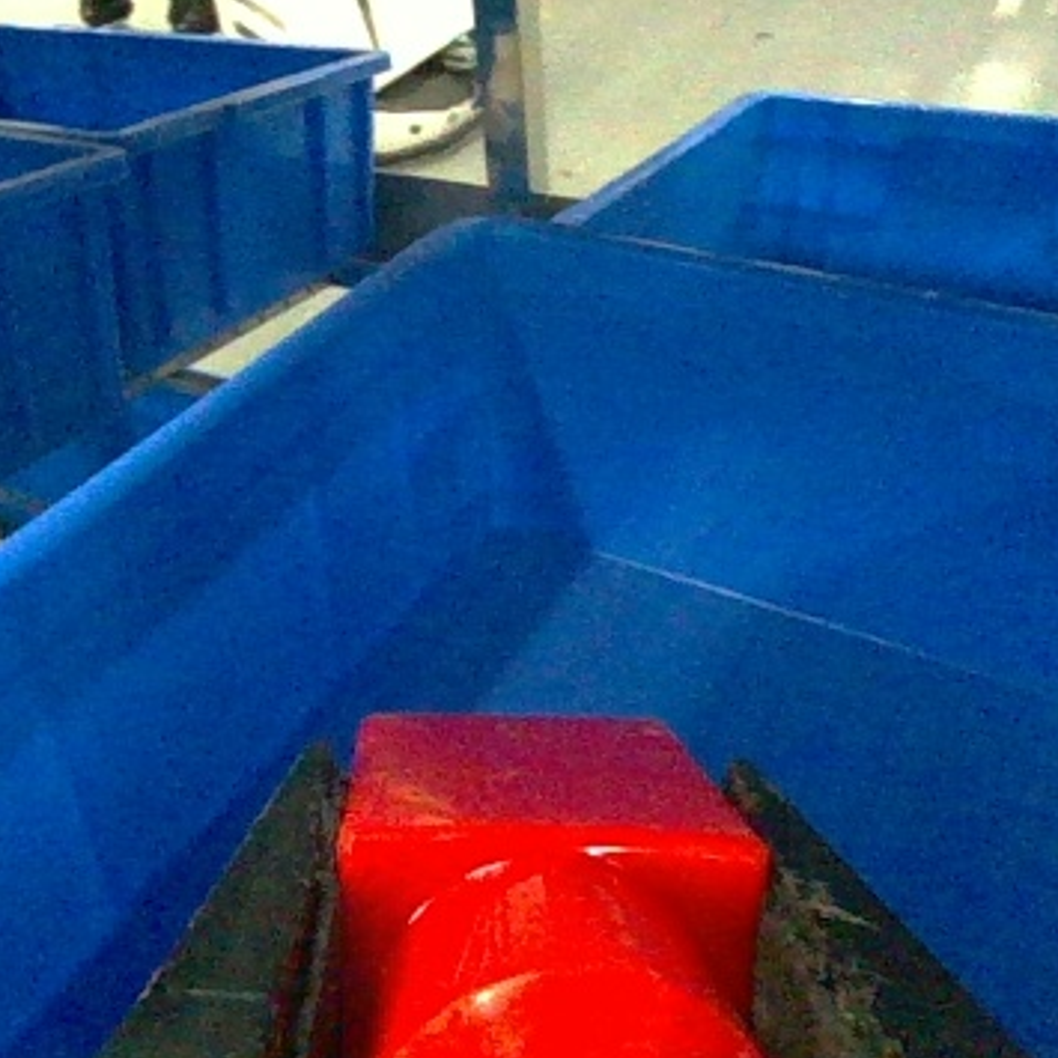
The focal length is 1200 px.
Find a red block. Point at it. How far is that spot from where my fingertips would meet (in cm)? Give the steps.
Where the fingertips would meet: at (523, 791), depth ≈ 10.1 cm
Red block: at (555, 880), depth ≈ 8.1 cm
Ahead = object depth - fingertip depth = 8.1 - 10.1 = -2.0 cm
Right of the fingertips ≈ 0.0 cm
Down from the fingertips ≈ 0.1 cm
Straight-line distance = √(ahead² + right² + down²) = √((-2.0)² + 0.0² + 0.1²) = 2.0 cm
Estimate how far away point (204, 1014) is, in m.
0.067
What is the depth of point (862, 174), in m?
0.831
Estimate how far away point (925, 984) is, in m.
0.070
